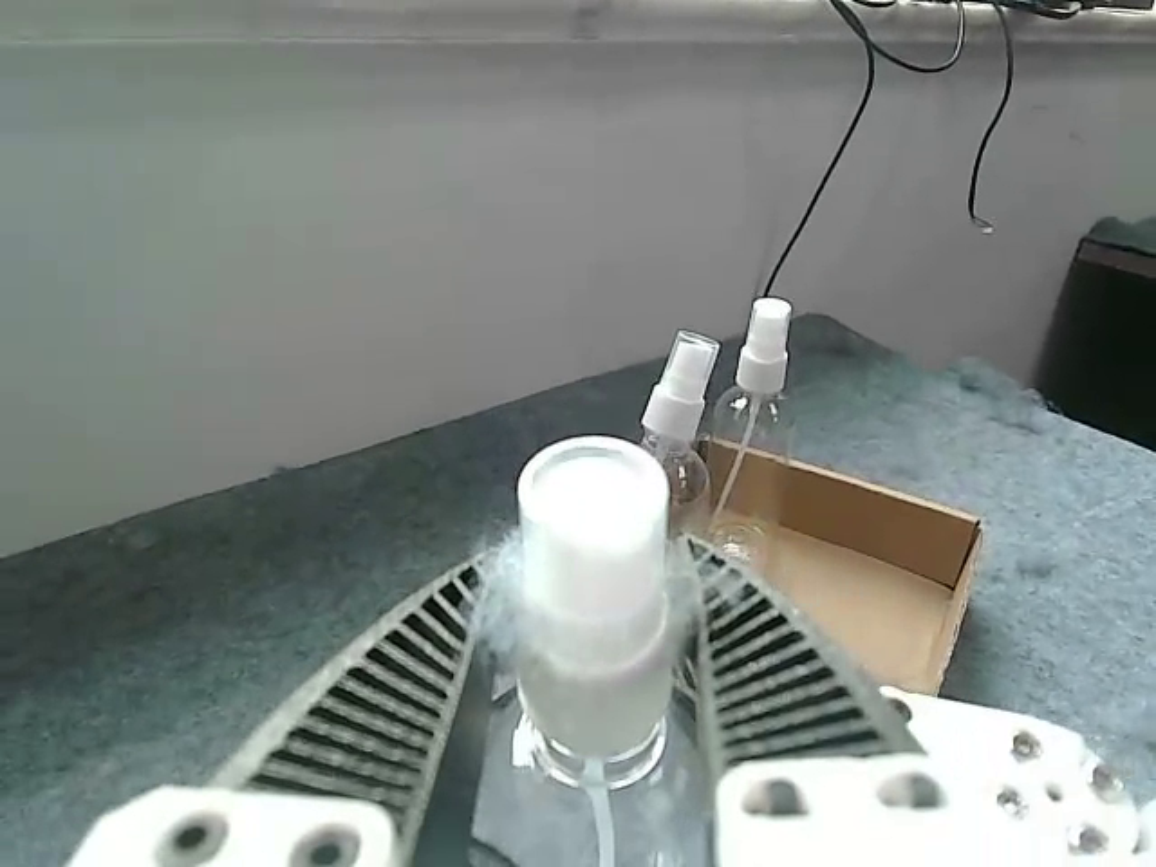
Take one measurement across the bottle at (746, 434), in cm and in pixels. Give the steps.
True size ≈ 4.0 cm
Edges: (708, 434), (788, 435)
Size in the image = √((788 − 708)² + (435 − 434)²) = 80 px
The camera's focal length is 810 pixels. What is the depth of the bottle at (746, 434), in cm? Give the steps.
Depth = focal length × true size / size in the image = 810 × 4.0 / 80 = 40.5 cm
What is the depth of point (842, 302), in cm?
78.8
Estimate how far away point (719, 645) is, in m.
0.10
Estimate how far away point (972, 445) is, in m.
0.56
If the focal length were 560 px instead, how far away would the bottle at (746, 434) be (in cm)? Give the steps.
Depth = focal length × true size / size in the image = 560 × 4.0 / 80 = 28.0 cm
